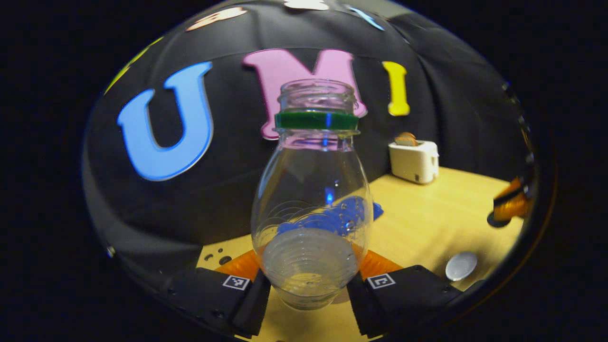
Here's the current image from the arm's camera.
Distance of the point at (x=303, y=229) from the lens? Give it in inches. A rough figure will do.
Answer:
3
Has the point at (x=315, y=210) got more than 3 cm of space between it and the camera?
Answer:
Yes.
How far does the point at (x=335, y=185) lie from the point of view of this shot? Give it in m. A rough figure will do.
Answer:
0.07
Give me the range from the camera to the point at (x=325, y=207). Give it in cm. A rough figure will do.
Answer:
7
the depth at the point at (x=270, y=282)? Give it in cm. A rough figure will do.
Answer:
7
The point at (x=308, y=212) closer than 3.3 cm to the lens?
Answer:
No.
